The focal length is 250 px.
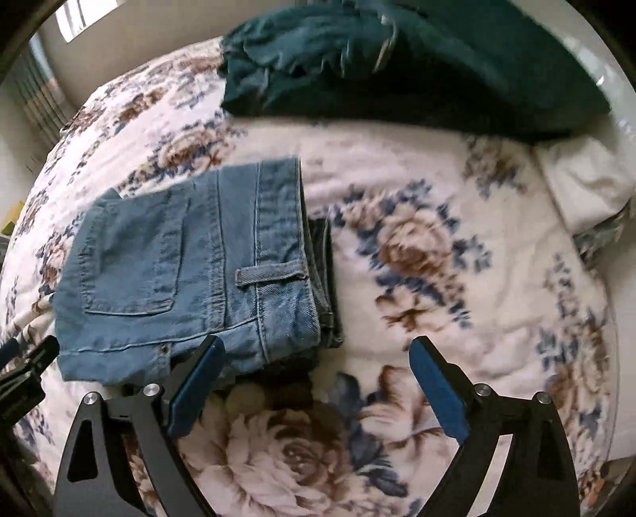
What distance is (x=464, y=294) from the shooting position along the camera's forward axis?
0.640 ft

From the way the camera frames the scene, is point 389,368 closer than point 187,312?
No

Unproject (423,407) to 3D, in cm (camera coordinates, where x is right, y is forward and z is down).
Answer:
(8.4, 15.5, 10.7)

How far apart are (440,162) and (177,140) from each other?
12.73 inches

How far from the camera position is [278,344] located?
0.398 feet

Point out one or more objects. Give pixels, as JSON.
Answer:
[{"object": "white pillow", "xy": [588, 187]}]

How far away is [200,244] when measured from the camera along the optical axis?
0.482ft

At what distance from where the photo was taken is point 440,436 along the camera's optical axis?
5.66 inches

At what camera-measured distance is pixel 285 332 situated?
0.12 m

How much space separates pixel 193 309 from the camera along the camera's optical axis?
0.414ft

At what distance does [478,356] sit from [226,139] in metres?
0.34

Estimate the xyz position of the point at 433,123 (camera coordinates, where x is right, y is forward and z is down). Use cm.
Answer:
(17.9, 29.5, -22.2)

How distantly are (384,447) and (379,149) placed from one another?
11.45 inches

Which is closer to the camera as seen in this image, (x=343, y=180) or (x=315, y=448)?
(x=315, y=448)

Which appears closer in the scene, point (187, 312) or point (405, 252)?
point (187, 312)

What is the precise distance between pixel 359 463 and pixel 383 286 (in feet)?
0.46

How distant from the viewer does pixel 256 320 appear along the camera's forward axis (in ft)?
0.41

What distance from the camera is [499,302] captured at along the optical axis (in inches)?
7.71
